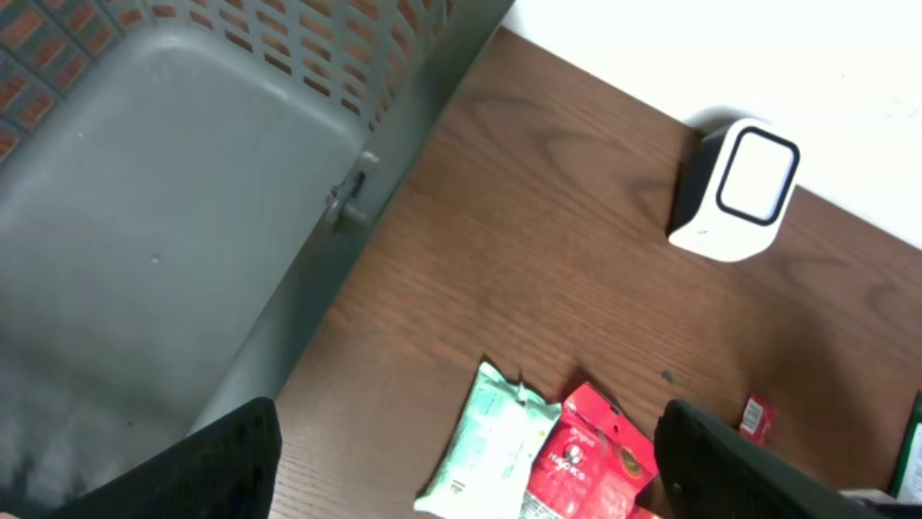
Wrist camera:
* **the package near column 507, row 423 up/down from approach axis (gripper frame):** down: 23 centimeters
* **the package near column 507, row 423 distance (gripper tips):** 32 centimeters
